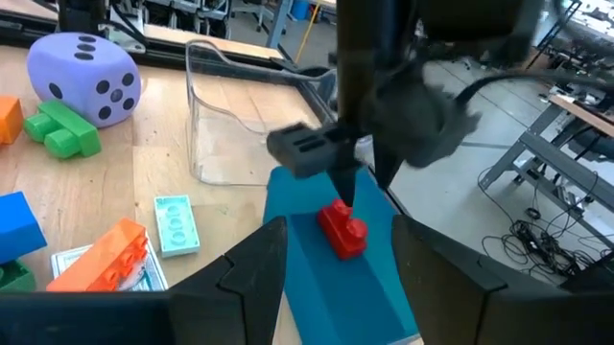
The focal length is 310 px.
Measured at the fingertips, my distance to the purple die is 34.1 centimeters.
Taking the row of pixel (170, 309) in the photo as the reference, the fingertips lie above it.
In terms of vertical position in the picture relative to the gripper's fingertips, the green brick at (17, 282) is further down.
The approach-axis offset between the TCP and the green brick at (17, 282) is 6.9 centimeters.
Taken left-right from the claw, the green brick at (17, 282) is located 20.3 centimeters to the left.
